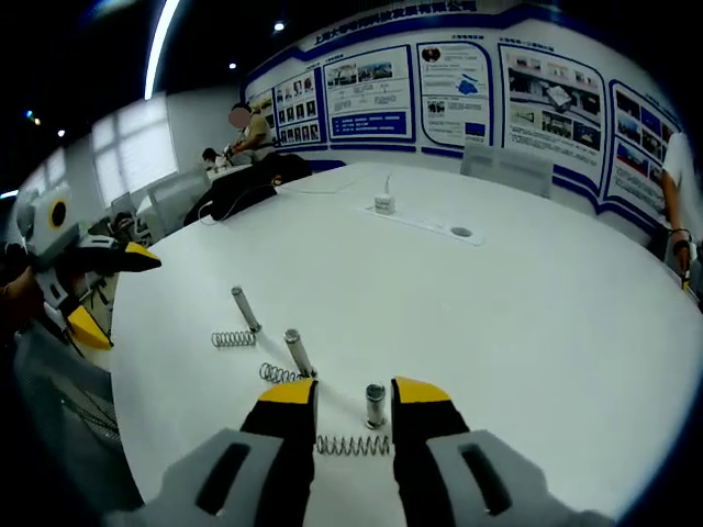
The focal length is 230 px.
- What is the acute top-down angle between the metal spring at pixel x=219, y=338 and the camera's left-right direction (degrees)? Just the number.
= 5
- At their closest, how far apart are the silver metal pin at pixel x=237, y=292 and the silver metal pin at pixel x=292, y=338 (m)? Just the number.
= 0.081
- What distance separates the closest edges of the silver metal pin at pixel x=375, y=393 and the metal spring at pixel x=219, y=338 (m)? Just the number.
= 0.144
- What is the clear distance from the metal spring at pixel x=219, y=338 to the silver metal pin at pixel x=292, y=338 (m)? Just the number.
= 0.074
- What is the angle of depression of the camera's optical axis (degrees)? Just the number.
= 33
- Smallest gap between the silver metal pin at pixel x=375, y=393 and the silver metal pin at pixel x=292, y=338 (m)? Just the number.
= 0.062
